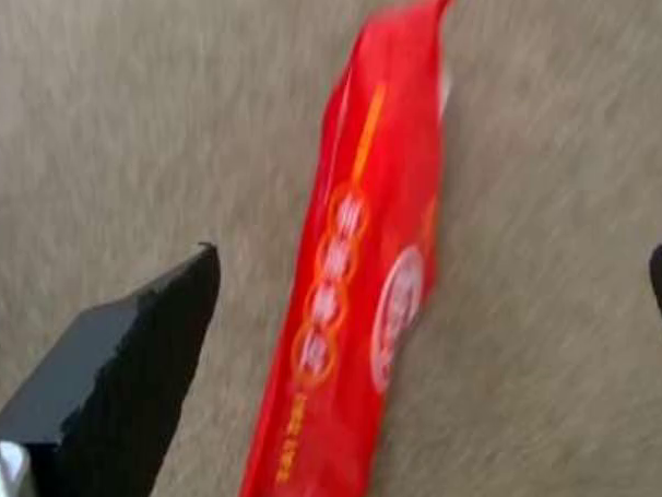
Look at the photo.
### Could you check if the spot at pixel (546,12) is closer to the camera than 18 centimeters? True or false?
False.

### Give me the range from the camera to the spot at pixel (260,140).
The camera is 25.8 centimeters from the spot at pixel (260,140).

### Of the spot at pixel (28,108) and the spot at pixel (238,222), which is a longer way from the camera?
the spot at pixel (28,108)

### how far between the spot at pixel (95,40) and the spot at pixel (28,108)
Best guess: 4.3 centimeters.

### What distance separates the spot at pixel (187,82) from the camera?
The camera is 28.0 centimeters from the spot at pixel (187,82).

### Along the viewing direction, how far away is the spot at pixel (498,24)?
Roughly 25.3 centimeters.

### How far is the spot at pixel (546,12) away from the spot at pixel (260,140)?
Somewhere around 14.7 centimeters.

